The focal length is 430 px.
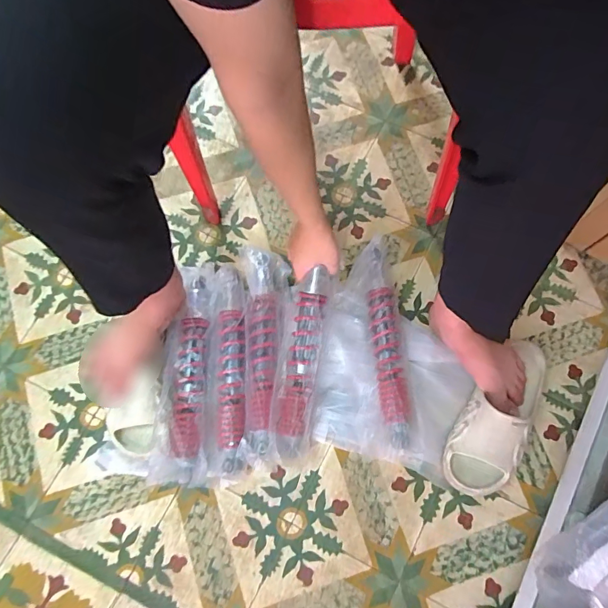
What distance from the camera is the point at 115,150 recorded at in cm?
38.6

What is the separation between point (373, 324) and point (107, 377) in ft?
1.552

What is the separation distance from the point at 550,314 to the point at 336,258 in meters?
0.422

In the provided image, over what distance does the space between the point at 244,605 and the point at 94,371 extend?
470mm

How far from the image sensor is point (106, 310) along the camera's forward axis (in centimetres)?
61.6

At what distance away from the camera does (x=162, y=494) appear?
70.9cm

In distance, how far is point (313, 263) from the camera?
2.297 feet

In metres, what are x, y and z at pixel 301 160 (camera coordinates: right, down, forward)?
(0.000, -0.159, 0.516)

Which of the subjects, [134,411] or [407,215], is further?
[407,215]

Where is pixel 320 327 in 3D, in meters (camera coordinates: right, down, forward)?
(0.030, 0.043, 0.703)

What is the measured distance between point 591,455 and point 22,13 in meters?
0.800

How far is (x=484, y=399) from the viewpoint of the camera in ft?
2.164

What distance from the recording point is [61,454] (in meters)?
0.744

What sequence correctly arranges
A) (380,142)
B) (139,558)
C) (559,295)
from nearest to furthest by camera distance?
(139,558), (559,295), (380,142)

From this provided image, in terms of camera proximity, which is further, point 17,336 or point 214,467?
point 17,336

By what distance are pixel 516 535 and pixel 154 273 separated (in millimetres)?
696

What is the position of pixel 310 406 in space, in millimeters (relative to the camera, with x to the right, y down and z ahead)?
(13, 174, 692)

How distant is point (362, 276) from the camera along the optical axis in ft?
2.615

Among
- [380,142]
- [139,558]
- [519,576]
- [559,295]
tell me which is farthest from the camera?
[380,142]

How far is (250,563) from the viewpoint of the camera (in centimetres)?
65.9

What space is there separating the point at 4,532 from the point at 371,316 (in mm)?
718

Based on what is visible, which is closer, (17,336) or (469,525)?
(469,525)

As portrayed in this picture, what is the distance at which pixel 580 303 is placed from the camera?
2.552 feet
